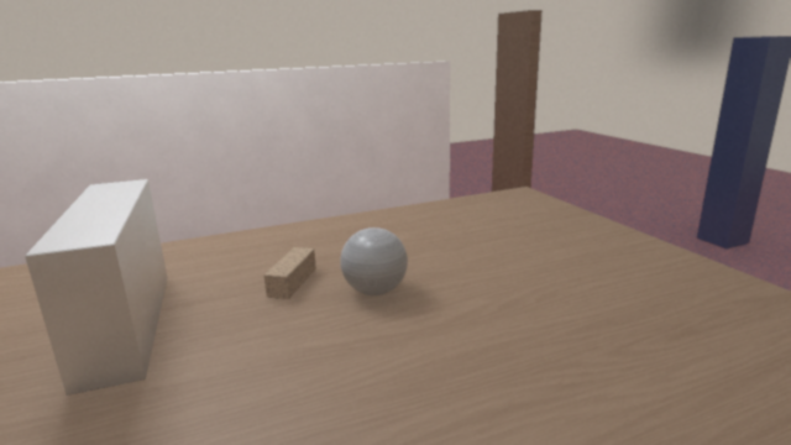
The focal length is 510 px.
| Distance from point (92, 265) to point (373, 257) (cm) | 22 |
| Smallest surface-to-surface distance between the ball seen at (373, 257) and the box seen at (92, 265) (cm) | 17 |
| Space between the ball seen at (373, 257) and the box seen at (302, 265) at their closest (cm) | 5 |
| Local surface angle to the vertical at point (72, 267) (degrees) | 0 |
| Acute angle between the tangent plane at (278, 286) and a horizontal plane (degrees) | 90 |
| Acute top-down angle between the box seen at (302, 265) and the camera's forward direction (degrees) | 14 |
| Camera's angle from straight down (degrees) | 70 |
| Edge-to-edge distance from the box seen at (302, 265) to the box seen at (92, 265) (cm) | 10 |
